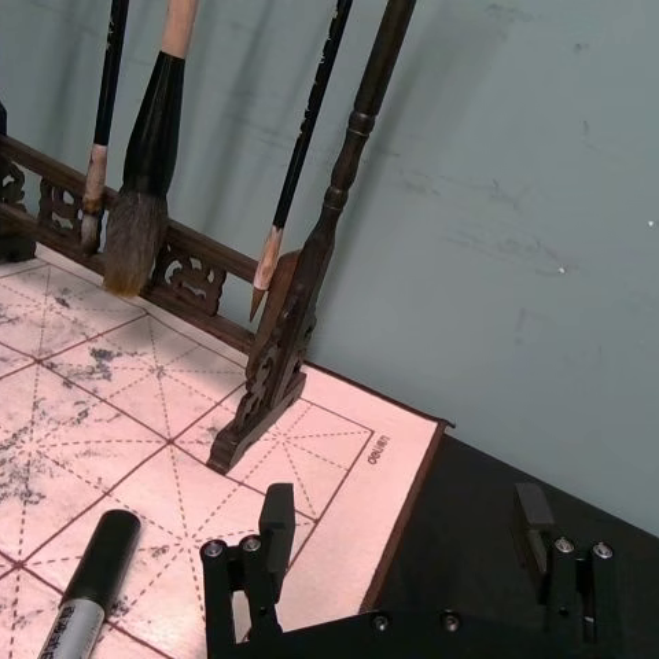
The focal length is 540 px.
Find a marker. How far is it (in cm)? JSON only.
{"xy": [94, 589], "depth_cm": 21.8}
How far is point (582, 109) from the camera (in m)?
0.343
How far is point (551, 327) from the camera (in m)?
0.395
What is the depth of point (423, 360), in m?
0.432
